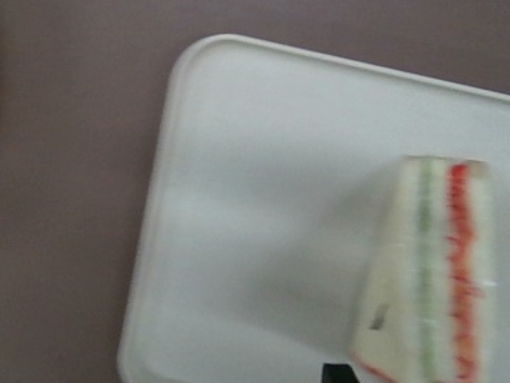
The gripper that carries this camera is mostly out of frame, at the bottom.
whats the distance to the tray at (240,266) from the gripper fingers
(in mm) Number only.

228

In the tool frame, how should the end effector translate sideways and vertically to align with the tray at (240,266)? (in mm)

right by 41 and down by 39

